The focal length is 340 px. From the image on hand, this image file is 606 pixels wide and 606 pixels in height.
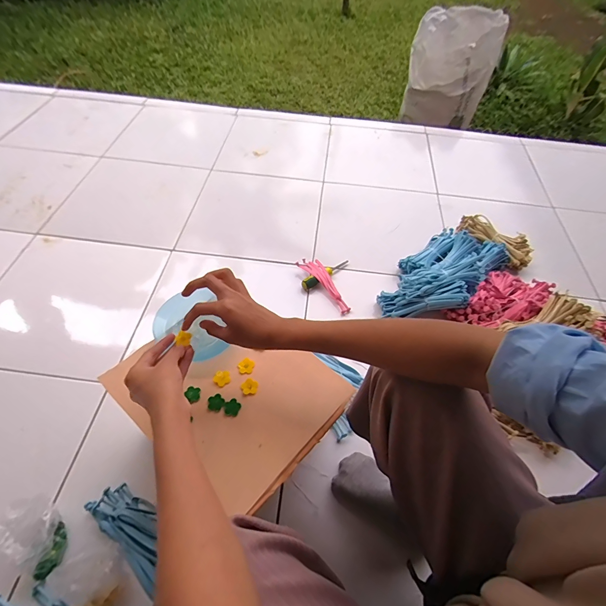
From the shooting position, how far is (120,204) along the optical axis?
1073 mm

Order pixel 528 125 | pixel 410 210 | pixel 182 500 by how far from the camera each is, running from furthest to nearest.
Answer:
pixel 528 125 → pixel 410 210 → pixel 182 500

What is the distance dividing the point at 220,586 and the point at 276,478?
19.8 cm

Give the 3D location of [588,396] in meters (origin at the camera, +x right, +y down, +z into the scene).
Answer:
(0.191, 0.063, 0.227)

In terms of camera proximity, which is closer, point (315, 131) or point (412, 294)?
point (412, 294)

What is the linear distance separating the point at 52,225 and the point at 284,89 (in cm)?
148.6

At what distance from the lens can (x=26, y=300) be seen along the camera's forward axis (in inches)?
32.14

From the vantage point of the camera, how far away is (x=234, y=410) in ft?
1.522

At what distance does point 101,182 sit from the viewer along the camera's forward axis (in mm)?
1048

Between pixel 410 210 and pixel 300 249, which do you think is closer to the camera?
pixel 410 210

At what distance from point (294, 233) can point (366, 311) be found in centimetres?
131.6

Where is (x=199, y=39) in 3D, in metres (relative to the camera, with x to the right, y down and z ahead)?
(-0.676, -1.724, 2.209)

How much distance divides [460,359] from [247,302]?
0.242 m

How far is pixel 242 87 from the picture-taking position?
1.923 metres

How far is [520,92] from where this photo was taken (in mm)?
1736

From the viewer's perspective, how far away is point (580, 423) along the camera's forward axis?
232 mm

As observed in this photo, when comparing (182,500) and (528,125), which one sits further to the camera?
(528,125)

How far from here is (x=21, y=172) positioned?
106.6cm

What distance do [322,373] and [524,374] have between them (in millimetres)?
269

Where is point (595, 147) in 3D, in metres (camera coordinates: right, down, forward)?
(1.058, -0.561, 1.224)

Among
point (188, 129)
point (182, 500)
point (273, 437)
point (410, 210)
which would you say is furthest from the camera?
point (188, 129)

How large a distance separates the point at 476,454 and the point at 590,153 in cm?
142.8

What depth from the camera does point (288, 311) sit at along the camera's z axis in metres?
0.867
